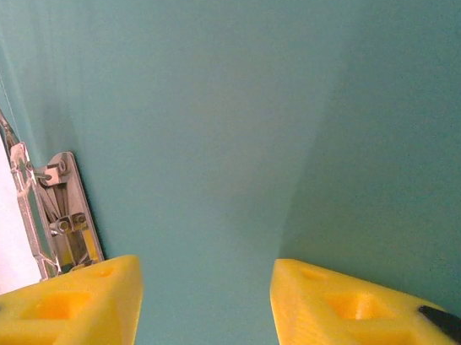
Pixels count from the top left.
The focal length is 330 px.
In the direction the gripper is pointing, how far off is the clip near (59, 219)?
About 1.8 in
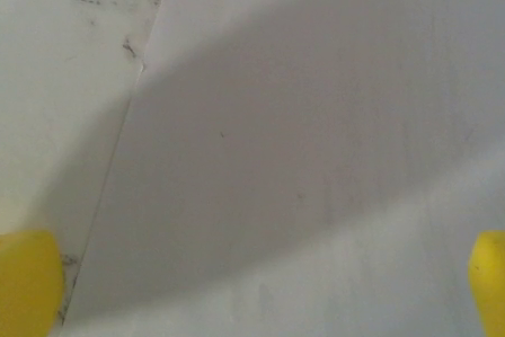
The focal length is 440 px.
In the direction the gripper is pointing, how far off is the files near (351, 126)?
About 1.2 in
